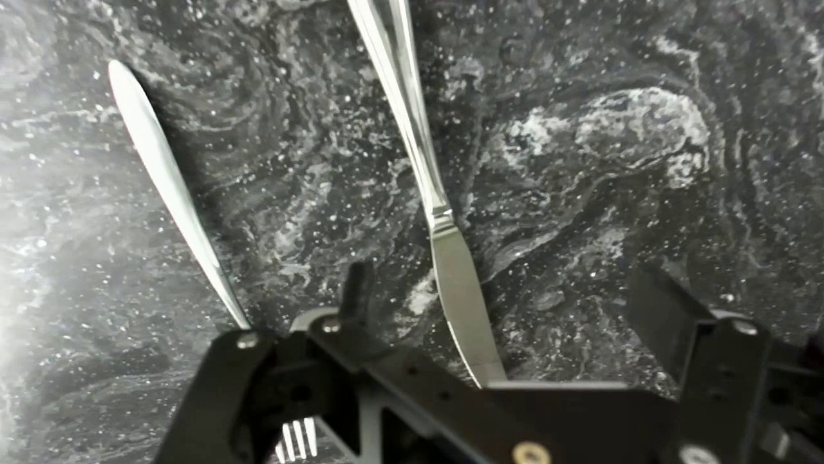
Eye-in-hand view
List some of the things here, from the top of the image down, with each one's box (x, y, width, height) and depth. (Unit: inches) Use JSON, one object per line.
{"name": "silver butter knife", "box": [348, 0, 158, 387], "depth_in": 7.2}
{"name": "silver fork", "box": [109, 60, 208, 403], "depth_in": 7.3}

